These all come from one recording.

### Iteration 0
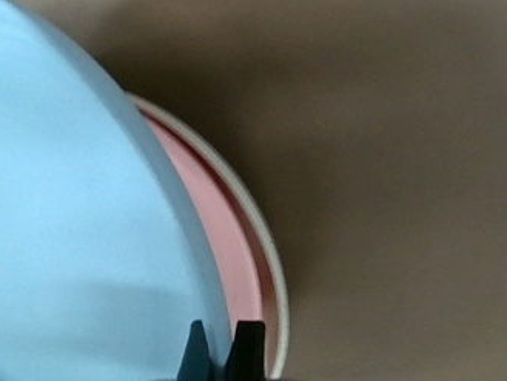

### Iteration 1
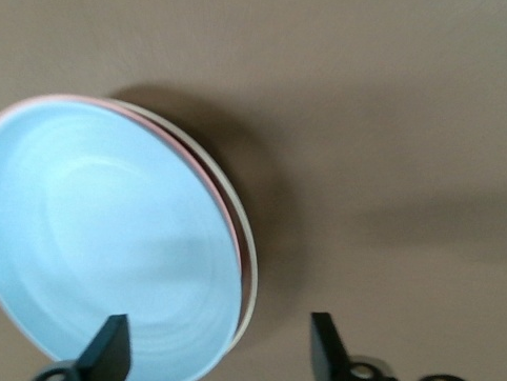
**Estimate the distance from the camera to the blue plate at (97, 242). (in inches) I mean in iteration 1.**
10.6 in.

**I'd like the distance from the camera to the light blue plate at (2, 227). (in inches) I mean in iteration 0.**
7.8 in.

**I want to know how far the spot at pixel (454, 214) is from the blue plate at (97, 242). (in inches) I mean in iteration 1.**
8.5 in.

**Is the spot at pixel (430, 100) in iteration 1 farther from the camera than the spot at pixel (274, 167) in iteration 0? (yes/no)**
No.

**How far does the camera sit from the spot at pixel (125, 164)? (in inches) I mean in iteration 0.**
6.7 in.

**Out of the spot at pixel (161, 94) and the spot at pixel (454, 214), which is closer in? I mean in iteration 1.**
The spot at pixel (454, 214).

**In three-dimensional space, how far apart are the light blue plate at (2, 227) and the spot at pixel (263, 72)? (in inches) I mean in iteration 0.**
4.5 in.

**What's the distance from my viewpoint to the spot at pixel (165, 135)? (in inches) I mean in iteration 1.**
8.5 in.

